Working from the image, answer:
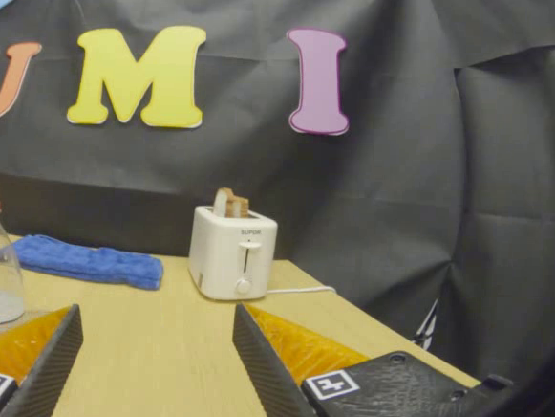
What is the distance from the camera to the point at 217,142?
70.4 centimetres

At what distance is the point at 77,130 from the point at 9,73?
14.81 inches

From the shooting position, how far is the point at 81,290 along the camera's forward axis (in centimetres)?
45.4

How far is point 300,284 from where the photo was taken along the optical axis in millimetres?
677

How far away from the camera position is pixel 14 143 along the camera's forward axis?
58.3 cm

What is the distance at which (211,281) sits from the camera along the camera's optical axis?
1.726 feet

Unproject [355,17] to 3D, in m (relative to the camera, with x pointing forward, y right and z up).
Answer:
(0.729, 0.293, 0.596)

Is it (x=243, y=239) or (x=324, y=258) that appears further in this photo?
(x=324, y=258)

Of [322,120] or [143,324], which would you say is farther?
[322,120]

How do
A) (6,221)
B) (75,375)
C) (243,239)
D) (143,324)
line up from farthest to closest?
(6,221)
(243,239)
(143,324)
(75,375)

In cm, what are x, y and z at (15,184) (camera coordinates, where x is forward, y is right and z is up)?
(58.9, -67.8, 5.8)

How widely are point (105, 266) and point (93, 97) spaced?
0.492m

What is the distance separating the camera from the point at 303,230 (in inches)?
31.49

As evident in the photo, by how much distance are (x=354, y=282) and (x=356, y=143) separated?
16.10 inches

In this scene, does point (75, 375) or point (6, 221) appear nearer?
point (75, 375)

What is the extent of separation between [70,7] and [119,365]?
3.540ft

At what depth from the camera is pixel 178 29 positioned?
66.5cm

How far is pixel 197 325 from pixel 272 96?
23.46 inches

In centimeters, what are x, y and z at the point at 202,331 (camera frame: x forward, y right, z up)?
(42.0, -9.7, -21.1)

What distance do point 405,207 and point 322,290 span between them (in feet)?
1.136

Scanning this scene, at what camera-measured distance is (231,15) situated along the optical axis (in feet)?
2.282

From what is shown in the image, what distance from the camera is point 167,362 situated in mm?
320

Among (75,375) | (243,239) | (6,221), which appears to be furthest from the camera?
(6,221)
